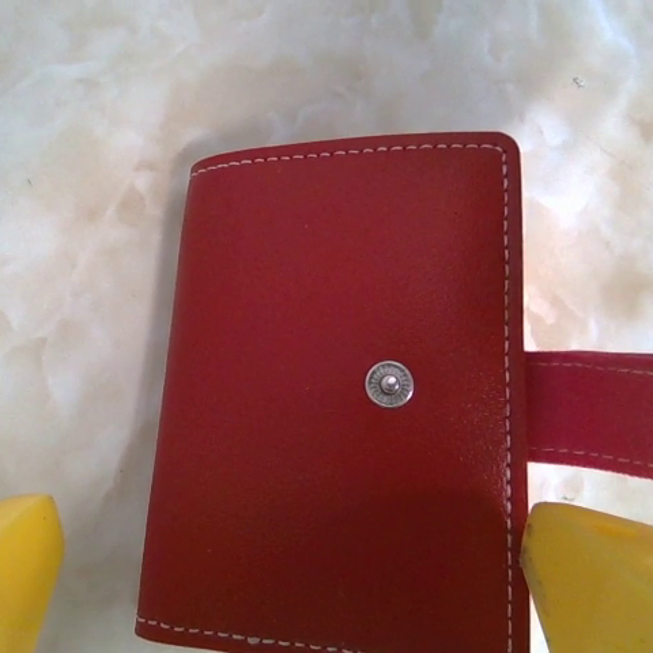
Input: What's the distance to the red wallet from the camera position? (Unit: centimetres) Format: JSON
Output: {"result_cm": 10.2}
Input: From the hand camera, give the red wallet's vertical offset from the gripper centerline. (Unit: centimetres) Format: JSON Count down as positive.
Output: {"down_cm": -1.4}
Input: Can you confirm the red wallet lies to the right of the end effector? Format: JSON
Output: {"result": true}
